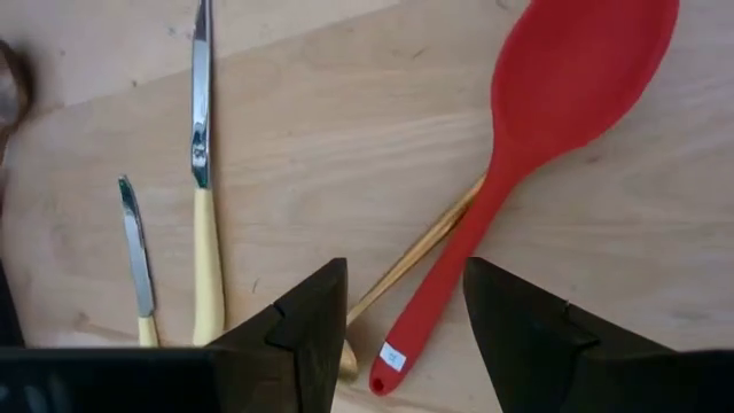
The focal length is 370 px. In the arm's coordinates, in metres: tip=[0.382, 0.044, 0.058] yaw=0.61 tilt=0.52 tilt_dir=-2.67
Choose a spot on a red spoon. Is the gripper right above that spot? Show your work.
Red spoon: pixel (539, 139)
Spot straight below the gripper: (459, 221)
Gap right in the image ≈ 0.027 m
Gap up in the image ≈ 0.036 m
Image right, in the arm's axes = (cos(yaw), sin(yaw)) = (cos(0.61), sin(0.61)) = (0.820, 0.573)
Image up, in the arm's axes = (-sin(yaw), cos(yaw)) = (-0.573, 0.820)
Move = gap right × image right + gap up × image up = 0.027 × (0.820, 0.573) + 0.036 × (-0.573, 0.820) = (0.002, 0.045) m
Target = tip + move = (0.382, 0.044) + (0.002, 0.045) = (0.384, 0.089) m
Distance to move = √(0.002² + 0.045²) = 0.045 m
Lined up (within 0.02 m)? 0.045 ≥ 0.02, so no
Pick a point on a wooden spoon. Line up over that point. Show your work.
Wooden spoon: pixel (416, 255)
Spot straight below the gripper: (459, 221)
Gap right in the image ≈ -0.020 m
Gap up in the image ≈ -0.020 m
Image right, in the arm's axes = (cos(yaw), sin(yaw)) = (cos(0.61), sin(0.61)) = (0.820, 0.573)
Image up, in the arm's axes = (-sin(yaw), cos(yaw)) = (-0.573, 0.820)
Move = gap right × image right + gap up × image up = -0.020 × (0.820, 0.573) + (-0.020) × (-0.573, 0.820) = (-0.005, -0.028) m
Target = tip + move = (0.382, 0.044) + (-0.005, -0.028) = (0.377, 0.016) m
Distance to move = √((-0.005)² + (-0.028)²) = 0.028 m
Lined up before moving (within 0.02 m)? 0.028 ≥ 0.02, so no
